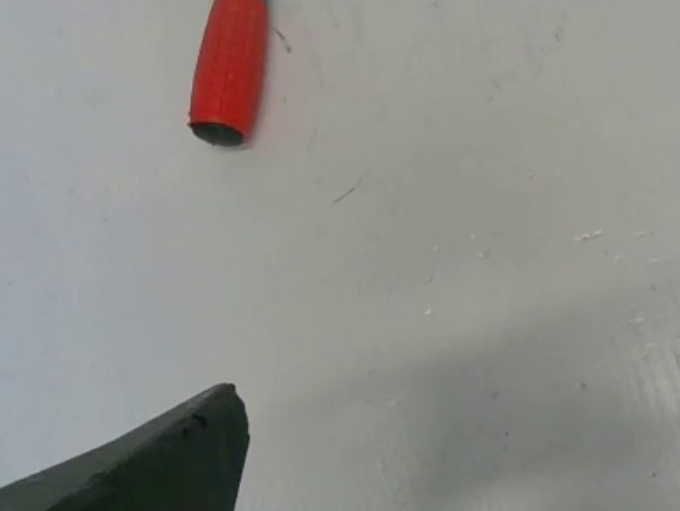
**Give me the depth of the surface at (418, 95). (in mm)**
283 millimetres, roughly.

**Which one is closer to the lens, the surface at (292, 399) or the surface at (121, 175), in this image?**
The surface at (292, 399) is nearer.

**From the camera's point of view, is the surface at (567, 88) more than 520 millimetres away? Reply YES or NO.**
NO

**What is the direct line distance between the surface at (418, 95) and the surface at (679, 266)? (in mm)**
Best guess: 113 millimetres.

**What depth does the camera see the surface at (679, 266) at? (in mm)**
240 millimetres, roughly.

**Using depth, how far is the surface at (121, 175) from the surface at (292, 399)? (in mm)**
Somewhere around 113 millimetres.

